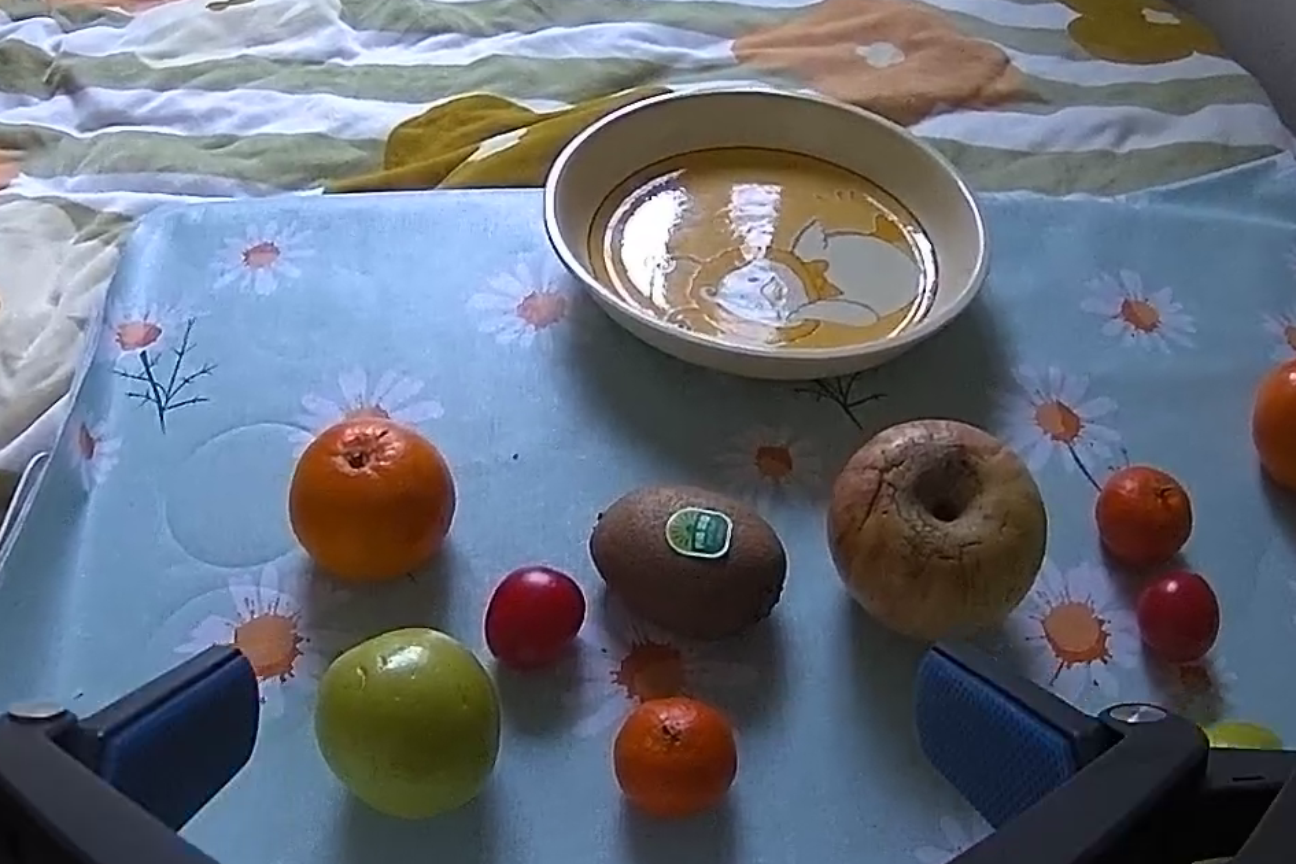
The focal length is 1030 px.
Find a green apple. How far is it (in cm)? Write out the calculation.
Pixel: (408, 726)
Endpoints: (314, 723), (498, 723)
Size in the image = 498 - 314 = 184 px
Physical size ≈ 5.2 cm
Depth = focal length · physical size / size in the image = 1030 · 5.2 / 184 = 29.1 cm
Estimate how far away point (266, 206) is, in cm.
49.6
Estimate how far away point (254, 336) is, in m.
0.433
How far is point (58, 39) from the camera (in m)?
1.011
